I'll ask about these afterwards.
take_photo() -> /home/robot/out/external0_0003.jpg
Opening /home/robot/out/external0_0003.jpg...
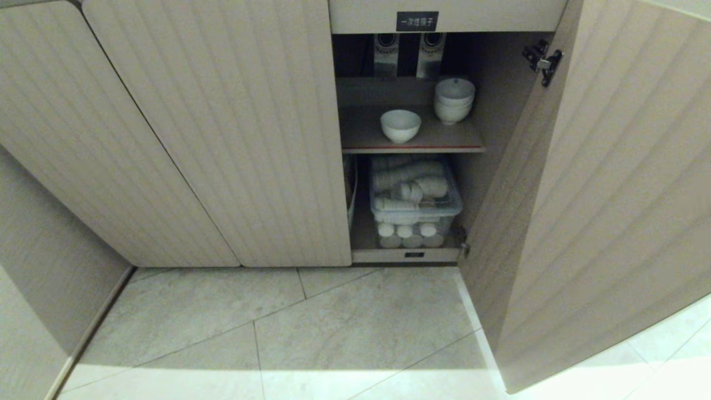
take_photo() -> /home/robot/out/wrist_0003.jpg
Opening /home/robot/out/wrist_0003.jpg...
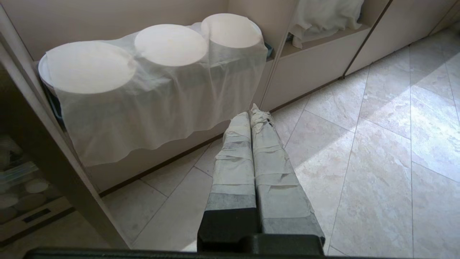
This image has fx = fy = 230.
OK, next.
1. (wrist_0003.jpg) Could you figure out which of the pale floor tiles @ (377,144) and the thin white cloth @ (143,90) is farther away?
the pale floor tiles
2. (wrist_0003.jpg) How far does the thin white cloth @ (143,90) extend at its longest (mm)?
about 746 mm
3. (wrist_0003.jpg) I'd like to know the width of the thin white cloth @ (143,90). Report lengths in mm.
about 429 mm
